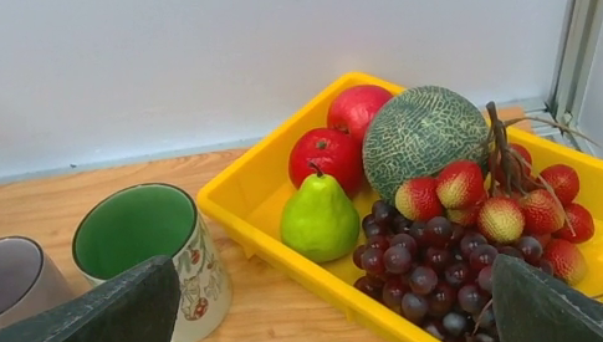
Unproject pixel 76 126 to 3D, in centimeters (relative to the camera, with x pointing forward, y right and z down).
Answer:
(66.8, -27.1, -5.3)

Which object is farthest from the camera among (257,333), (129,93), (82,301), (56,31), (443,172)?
(129,93)

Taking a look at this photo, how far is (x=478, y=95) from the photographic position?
65.9 cm

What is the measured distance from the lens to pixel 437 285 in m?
0.374

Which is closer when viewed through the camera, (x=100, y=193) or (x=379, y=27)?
(x=379, y=27)

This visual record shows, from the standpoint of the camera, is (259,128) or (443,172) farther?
(259,128)

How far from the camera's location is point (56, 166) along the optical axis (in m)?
0.707

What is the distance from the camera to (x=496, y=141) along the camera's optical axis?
0.419 metres

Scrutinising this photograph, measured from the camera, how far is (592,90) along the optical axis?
1.924ft

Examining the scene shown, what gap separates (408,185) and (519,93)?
311mm

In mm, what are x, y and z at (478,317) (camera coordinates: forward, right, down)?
(364, 125, 104)

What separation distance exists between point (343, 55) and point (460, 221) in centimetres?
26.6

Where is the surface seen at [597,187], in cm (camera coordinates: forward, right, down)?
(46.7, 27.0, 1.4)

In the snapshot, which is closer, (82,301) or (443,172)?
(82,301)

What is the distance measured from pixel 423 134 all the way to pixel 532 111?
0.280 m

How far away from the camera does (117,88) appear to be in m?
0.635

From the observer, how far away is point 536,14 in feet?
1.934

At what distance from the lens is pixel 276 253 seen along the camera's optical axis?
449mm

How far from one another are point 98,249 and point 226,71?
0.261 meters

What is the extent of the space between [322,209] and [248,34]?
0.780 feet

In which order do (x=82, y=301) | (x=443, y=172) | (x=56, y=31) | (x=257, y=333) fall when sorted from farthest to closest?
(x=56, y=31), (x=257, y=333), (x=443, y=172), (x=82, y=301)

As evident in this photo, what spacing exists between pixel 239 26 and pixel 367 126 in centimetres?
17.7

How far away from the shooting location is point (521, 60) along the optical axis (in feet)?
2.057
